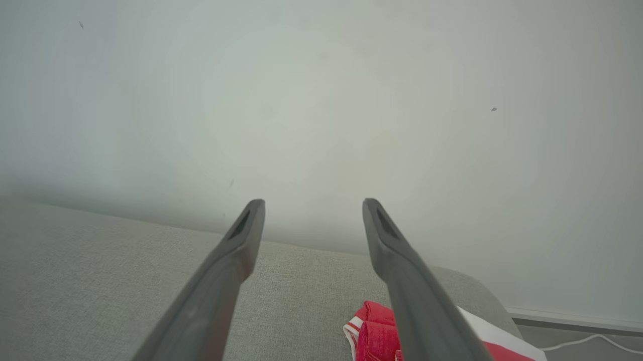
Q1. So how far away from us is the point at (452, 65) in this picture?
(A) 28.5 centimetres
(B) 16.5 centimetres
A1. (A)

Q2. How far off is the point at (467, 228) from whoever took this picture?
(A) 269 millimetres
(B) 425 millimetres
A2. (B)

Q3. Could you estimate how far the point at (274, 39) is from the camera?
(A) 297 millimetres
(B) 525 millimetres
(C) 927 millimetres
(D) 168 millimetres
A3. (A)

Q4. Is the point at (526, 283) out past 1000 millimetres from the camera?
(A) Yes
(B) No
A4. (B)

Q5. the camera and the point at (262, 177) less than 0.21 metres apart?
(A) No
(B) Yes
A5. (A)

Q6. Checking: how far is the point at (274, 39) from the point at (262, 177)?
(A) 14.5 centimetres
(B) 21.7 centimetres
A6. (B)

